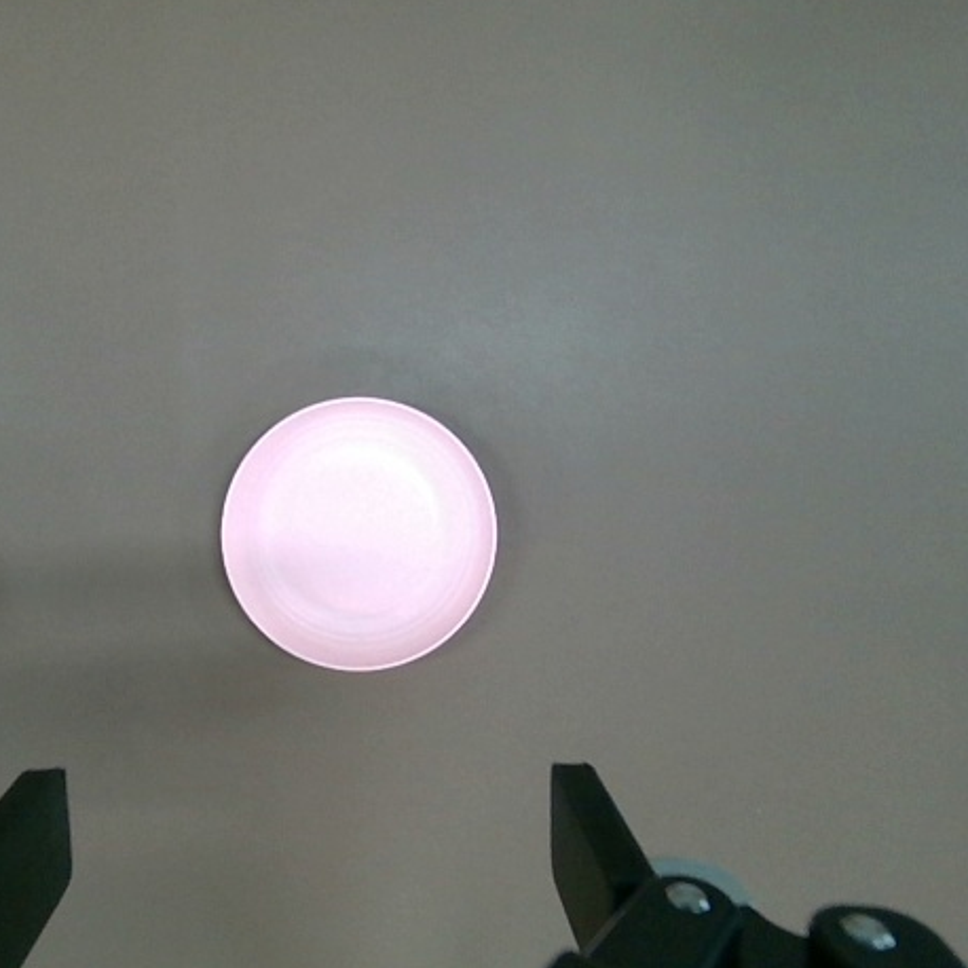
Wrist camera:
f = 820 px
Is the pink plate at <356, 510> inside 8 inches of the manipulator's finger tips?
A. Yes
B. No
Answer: B
